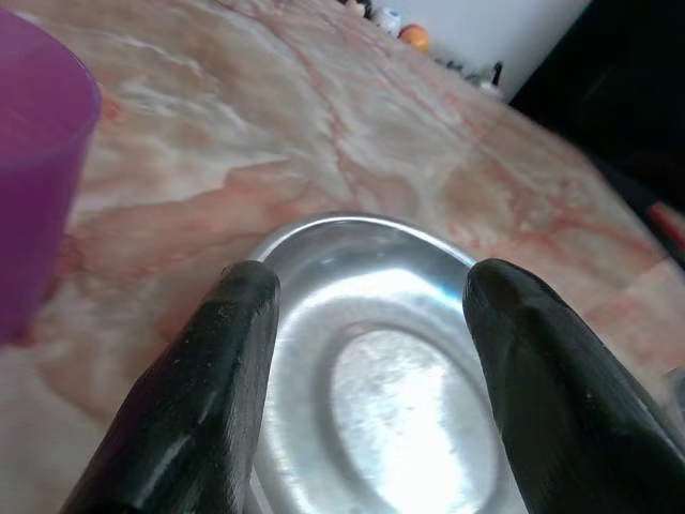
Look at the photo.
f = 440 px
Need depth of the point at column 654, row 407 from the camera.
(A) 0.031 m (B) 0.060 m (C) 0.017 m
B

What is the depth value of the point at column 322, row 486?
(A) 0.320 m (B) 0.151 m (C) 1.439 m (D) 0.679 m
B

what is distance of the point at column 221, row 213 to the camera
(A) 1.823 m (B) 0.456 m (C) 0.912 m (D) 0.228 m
D

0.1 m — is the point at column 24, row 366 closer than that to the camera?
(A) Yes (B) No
B

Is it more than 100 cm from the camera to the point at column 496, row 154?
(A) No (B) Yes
A

